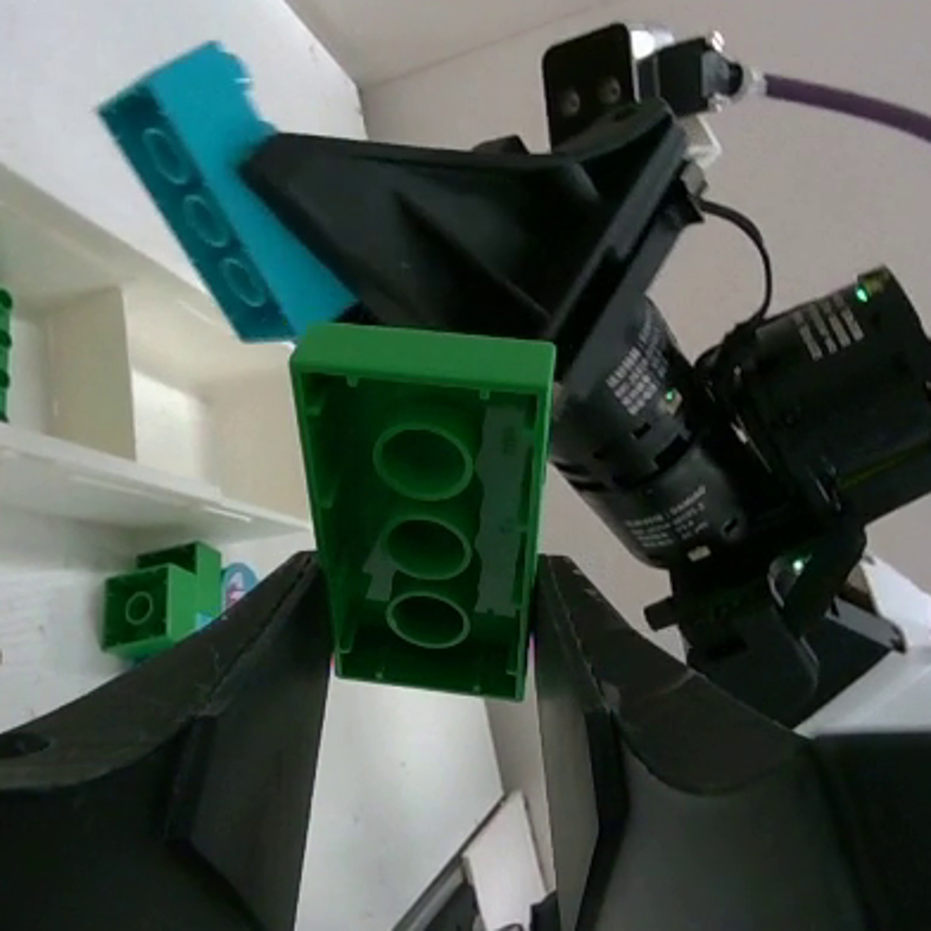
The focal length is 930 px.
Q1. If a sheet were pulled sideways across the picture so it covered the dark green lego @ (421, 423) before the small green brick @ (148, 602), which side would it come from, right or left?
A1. Right.

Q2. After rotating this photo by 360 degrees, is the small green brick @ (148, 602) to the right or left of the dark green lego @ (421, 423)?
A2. Left.

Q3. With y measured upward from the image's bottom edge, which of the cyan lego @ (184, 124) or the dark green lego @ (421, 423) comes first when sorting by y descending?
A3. The cyan lego.

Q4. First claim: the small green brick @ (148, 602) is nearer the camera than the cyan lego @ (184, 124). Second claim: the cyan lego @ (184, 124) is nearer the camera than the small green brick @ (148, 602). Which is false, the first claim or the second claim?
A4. The first claim.

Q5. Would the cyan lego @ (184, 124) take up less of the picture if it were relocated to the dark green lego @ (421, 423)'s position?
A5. No.

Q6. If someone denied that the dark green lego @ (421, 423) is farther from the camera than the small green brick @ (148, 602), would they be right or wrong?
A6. Right.

